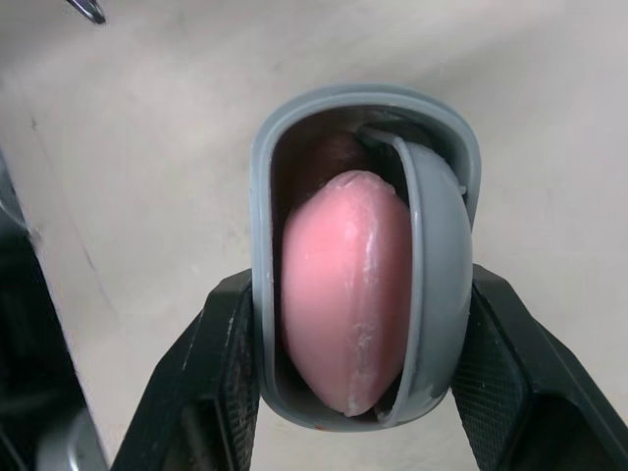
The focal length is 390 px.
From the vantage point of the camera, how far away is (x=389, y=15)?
0.688 feet

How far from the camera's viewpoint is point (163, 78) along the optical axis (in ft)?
0.726

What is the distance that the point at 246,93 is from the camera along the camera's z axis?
0.698ft

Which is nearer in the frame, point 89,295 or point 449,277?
point 449,277

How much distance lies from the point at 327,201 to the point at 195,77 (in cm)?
18.8

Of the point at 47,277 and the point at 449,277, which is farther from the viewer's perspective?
the point at 47,277

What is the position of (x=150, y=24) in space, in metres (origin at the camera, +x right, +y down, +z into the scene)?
(-0.099, -0.128, 0.228)

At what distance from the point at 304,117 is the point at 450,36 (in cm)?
17.6

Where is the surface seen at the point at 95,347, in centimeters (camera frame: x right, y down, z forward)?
(-11.9, 6.0, 20.4)

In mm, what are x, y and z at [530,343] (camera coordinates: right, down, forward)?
(34, 17, 60)

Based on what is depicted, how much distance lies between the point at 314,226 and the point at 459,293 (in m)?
0.027

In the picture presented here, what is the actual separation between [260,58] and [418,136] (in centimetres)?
17.2

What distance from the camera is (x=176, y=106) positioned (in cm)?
21.7

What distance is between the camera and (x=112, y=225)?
0.697ft

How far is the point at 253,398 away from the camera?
0.233 ft

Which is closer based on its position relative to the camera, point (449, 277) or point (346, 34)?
point (449, 277)

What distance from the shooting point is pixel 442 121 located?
0.224ft

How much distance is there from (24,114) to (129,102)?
0.070 meters

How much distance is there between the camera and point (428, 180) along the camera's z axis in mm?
63

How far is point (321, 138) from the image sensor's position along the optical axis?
0.259 ft

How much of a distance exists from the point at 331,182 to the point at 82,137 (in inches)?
8.39
